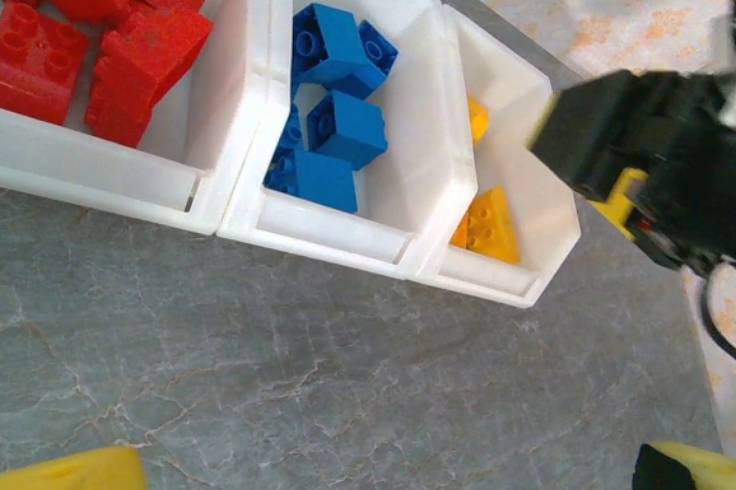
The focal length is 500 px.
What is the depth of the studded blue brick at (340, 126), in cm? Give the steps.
Physical size: about 5.3 cm
Edge pixels: (311, 113), (386, 147)
Size in pixels = sqrt((386 - 311)^2 + (147 - 113)^2) = 82 px
Depth = focal length * physical size / size in pixels = 500 * 5.3 / 82 = 32.3 cm
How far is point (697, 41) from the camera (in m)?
0.664
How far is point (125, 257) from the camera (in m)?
0.234
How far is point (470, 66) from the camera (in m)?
0.370
